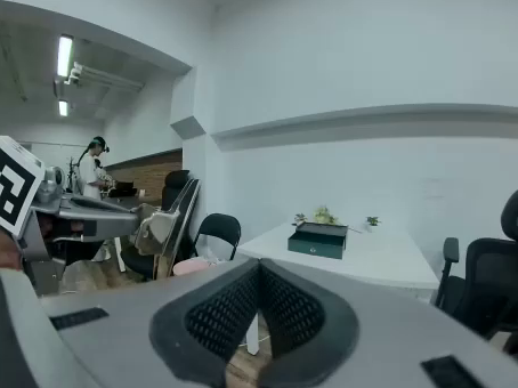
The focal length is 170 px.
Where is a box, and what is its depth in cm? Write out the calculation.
Location: (332, 234)
Edge pixels: (290, 235), (345, 243)
Size in pixels = √((345 - 290)² + (243 - 235)²) = 56 px
Actual size ≈ 25.3 cm
Distance = focal length × actual size / size in pixels = 170 × 25.3 / 56 = 76.8 cm
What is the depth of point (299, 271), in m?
0.090
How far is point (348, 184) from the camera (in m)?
1.045
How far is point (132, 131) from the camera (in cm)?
280.2
